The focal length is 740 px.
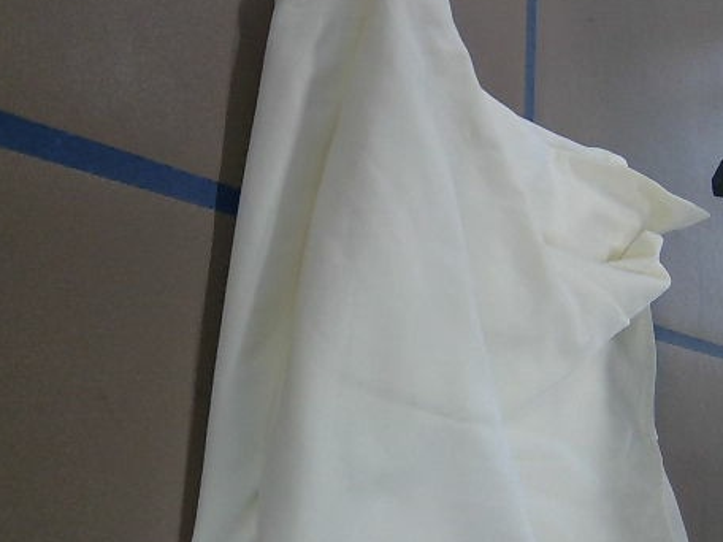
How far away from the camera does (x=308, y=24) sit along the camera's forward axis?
268 millimetres

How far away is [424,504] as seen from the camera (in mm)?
272

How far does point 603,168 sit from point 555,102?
0.06m

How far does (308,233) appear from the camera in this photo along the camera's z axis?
259 millimetres

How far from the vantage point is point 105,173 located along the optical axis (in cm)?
22.0

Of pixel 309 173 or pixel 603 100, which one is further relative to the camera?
pixel 603 100

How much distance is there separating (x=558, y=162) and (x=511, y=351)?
0.11 metres

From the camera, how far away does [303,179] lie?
26.6cm

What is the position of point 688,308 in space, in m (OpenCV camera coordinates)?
(0.245, 0.028, 0.569)

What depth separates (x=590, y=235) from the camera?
1.270 feet

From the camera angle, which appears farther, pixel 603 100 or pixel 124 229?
pixel 603 100

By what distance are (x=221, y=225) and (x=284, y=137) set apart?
0.04m

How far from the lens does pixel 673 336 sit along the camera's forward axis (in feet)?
1.77

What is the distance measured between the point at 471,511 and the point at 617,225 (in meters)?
0.19

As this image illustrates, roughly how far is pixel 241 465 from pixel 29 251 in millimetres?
99

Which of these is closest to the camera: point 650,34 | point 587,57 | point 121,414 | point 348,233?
point 121,414

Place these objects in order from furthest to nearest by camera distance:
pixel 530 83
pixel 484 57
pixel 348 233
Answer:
pixel 530 83, pixel 484 57, pixel 348 233

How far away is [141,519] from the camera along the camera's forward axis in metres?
0.22

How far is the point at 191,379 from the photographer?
0.777 ft

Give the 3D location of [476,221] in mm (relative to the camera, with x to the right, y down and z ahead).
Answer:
(48, -21, 312)

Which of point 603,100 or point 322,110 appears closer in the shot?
point 322,110

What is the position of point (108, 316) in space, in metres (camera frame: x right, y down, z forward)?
(-0.076, 0.014, 0.217)

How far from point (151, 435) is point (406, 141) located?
0.13 m
